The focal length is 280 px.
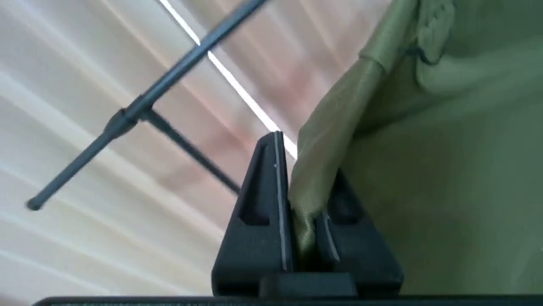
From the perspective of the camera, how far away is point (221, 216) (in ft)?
3.192

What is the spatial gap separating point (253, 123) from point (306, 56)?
0.228m

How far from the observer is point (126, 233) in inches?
36.61

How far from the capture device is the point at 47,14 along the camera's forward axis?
1.856 ft

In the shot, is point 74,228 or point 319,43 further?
point 74,228

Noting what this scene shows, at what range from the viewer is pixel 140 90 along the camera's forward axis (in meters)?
0.684

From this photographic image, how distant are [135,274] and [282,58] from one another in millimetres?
949

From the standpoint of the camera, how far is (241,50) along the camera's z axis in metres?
0.670

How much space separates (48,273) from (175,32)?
93.9 cm

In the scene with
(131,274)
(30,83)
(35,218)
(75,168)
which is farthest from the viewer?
(131,274)

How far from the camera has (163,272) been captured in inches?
42.11

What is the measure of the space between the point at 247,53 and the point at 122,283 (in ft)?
3.210

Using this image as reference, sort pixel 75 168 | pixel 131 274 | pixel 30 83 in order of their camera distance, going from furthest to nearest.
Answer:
1. pixel 131 274
2. pixel 30 83
3. pixel 75 168

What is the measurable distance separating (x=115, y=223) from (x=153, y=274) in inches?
11.87

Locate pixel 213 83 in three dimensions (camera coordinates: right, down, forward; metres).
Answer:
(-0.140, -0.171, 0.704)

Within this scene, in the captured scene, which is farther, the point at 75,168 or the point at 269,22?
the point at 269,22

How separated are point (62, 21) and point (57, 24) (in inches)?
0.49

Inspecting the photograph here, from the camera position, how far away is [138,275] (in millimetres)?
1050

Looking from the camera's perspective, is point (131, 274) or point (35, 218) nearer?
point (35, 218)

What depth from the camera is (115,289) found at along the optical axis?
1.067 m

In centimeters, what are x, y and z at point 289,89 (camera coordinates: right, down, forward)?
(5.6, -16.5, 74.6)

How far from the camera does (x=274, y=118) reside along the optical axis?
77.6 cm

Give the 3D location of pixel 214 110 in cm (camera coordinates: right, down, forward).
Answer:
(-14.8, -11.3, 75.9)
